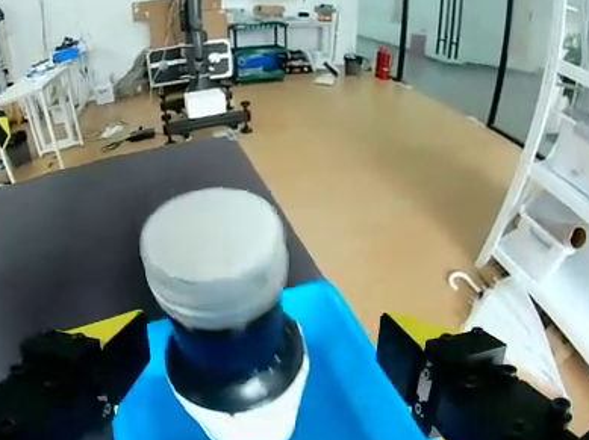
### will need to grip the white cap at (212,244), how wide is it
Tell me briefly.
Side to side, the width of the white cap at (212,244) is about 38 mm.

